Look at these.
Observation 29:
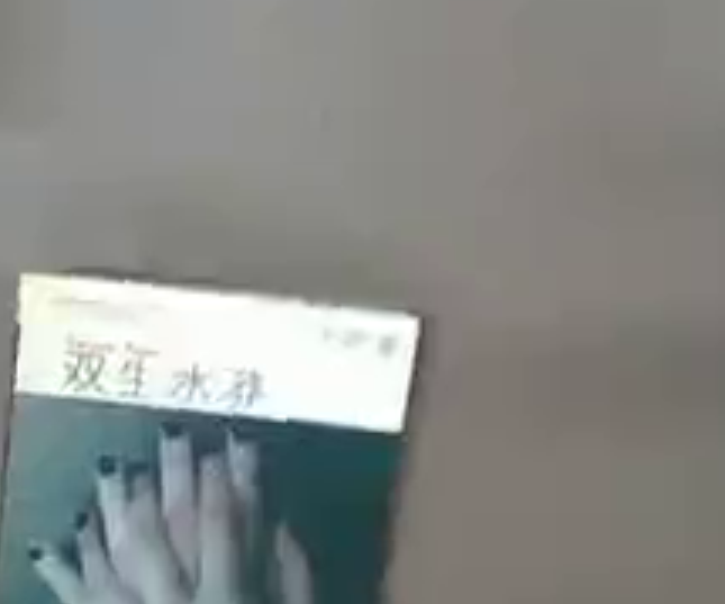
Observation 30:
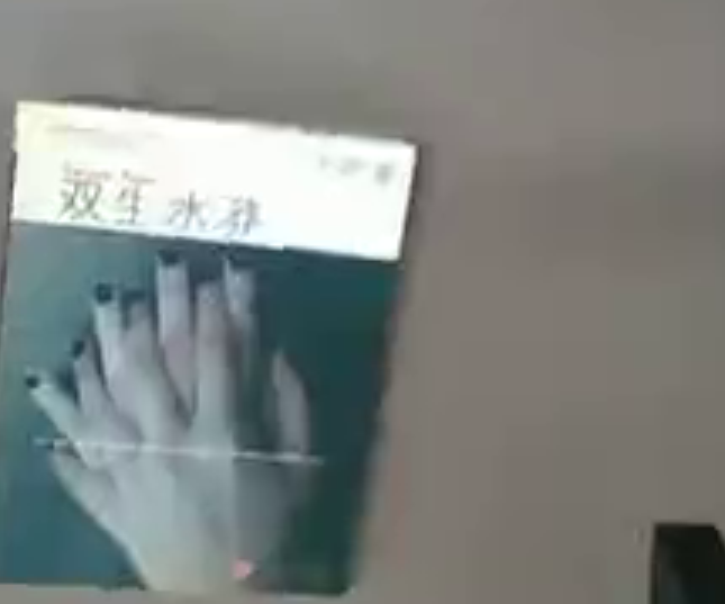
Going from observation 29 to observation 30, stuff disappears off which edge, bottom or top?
top
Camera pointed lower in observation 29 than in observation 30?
no
